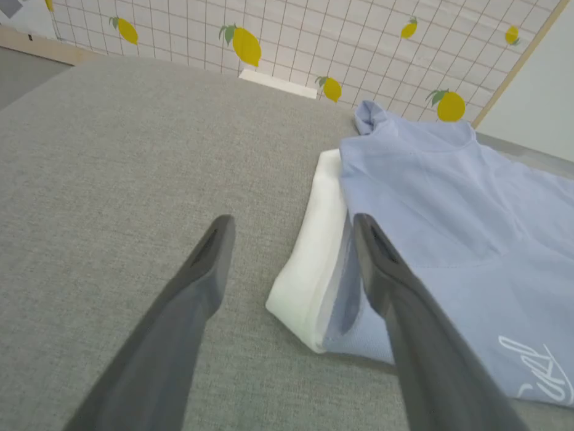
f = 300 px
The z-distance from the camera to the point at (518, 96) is 0.959 m.
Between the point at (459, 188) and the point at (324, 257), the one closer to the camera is the point at (324, 257).
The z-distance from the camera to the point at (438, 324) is 0.066 m.
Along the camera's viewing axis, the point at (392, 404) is 0.159 m out.
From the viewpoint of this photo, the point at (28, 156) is 0.221 m away.
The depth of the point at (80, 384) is 0.139 m.
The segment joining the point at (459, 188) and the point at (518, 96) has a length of 1.035 m.
